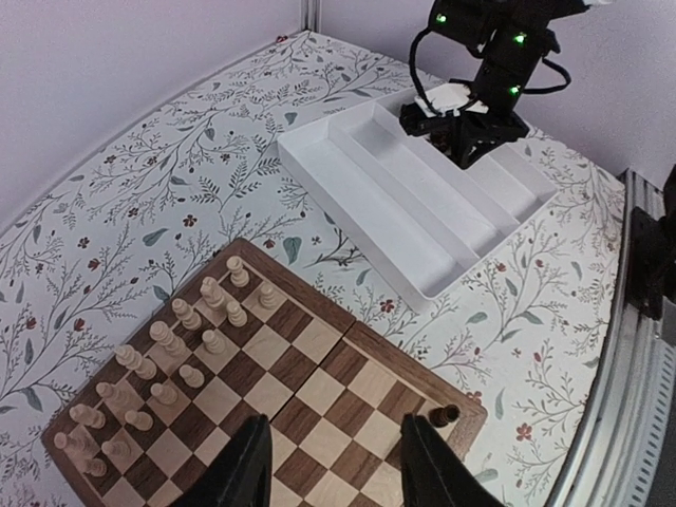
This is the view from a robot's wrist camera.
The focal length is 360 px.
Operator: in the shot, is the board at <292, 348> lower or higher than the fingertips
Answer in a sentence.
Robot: In the shot, the board at <292, 348> appears higher than the fingertips.
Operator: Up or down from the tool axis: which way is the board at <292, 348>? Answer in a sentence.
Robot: In the gripper's frame, pointing straight at the board at <292, 348> requires the gripper to move down.
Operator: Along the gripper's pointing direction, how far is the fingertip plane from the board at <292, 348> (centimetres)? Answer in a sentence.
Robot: Ignoring sideways offset, the board at <292, 348> is ahead of the fingertips along the gripper's axis by 16.4 centimeters.
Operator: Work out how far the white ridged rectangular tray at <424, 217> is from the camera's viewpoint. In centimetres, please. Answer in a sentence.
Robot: The distance between the lens and the white ridged rectangular tray at <424, 217> is 38.4 centimeters.
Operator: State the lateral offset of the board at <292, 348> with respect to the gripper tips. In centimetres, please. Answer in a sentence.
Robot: I need to move sideways to line up with the board at <292, 348>, and the move is 3.7 centimeters to the left.
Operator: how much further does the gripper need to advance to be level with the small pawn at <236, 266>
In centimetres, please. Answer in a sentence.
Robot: Moving straight along its axis, the tool tip reaches the level of the small pawn at <236, 266> after 19.9 centimeters.
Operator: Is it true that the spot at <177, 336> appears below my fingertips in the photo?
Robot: No.
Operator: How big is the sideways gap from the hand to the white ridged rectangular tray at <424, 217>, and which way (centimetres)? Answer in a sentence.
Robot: The left/right displacement of the white ridged rectangular tray at <424, 217> relative to the tool tip is 9.5 centimeters to the right.
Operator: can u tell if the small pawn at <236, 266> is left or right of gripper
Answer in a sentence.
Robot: For alignment with the small pawn at <236, 266>, the direction of travel is left.
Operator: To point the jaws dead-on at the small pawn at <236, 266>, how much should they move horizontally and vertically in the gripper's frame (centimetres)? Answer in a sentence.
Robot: To line the gripper up with the small pawn at <236, 266> in its own frame, it should move 8.5 centimeters to the left and 5.4 centimeters down.
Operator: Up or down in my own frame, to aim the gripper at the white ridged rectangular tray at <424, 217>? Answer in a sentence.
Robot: For pointing at the white ridged rectangular tray at <424, 217>, the required vertical shift in gripper coordinates is down.
